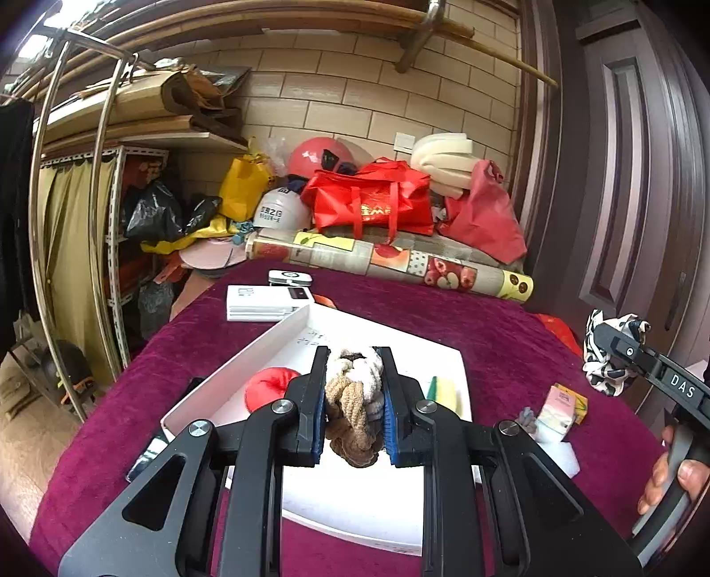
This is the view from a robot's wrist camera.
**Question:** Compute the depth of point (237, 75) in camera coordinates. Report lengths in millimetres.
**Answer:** About 808 millimetres

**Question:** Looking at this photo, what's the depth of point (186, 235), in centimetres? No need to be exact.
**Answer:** About 83 centimetres

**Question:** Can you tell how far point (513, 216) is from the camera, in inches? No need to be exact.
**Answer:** About 32 inches

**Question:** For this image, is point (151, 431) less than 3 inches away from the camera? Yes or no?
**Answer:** No

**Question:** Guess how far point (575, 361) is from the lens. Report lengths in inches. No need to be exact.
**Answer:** About 18 inches

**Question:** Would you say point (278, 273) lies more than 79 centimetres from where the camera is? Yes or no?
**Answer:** No

